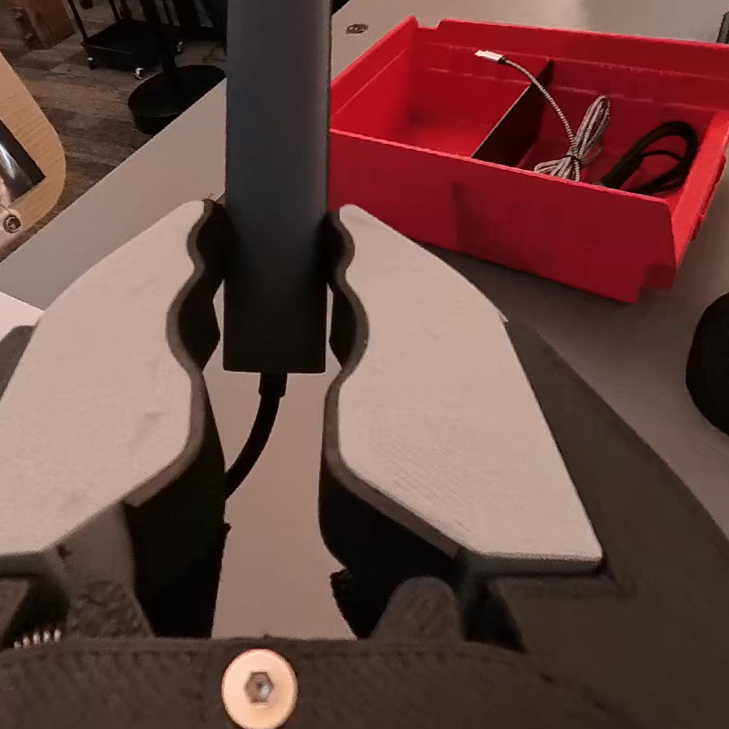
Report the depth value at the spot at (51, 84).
I'd say 238.2 centimeters.
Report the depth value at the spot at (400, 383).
I'd say 8.6 centimeters.
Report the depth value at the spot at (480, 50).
I'd say 57.7 centimeters.
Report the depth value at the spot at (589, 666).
I'd say 6.4 centimeters.
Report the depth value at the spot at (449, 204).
I'd say 47.7 centimeters.
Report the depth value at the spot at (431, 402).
I'd say 8.5 centimeters.
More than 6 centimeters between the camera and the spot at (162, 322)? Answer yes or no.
yes
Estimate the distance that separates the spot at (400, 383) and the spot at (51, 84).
Roughly 293.6 centimeters in a straight line.
